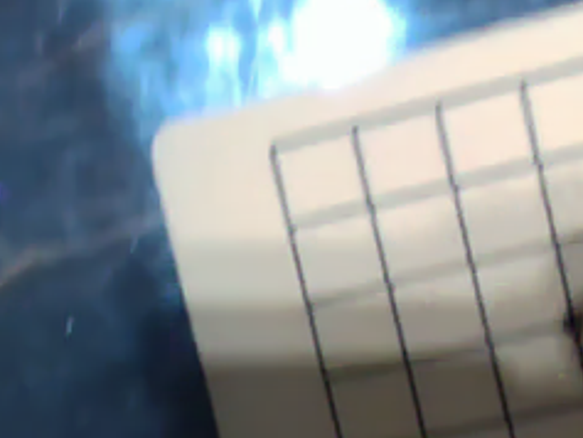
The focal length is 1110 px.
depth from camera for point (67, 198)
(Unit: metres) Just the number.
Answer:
0.320
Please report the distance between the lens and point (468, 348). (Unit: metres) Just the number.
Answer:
0.323
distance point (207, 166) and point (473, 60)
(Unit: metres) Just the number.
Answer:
0.080
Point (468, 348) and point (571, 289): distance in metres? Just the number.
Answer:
0.033
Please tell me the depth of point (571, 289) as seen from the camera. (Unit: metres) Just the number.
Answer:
0.324
